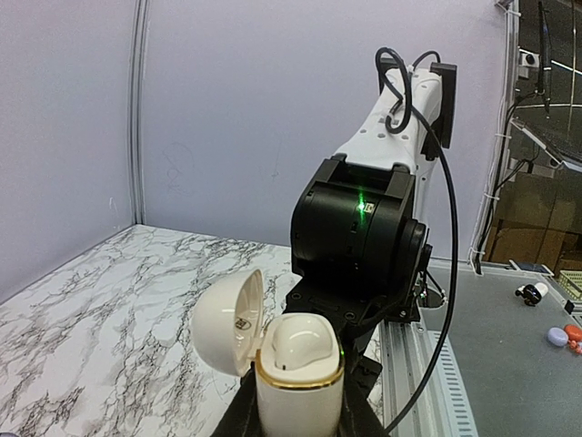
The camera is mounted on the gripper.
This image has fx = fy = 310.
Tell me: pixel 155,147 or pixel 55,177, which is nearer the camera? Pixel 55,177
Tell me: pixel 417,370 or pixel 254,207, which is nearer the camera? Pixel 417,370
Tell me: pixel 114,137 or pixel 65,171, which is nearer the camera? Pixel 65,171
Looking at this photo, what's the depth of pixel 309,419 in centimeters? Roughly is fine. ~6 centimeters
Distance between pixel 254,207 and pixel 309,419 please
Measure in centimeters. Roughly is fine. ~79 centimeters
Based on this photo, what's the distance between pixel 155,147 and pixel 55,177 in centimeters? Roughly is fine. ~33 centimeters
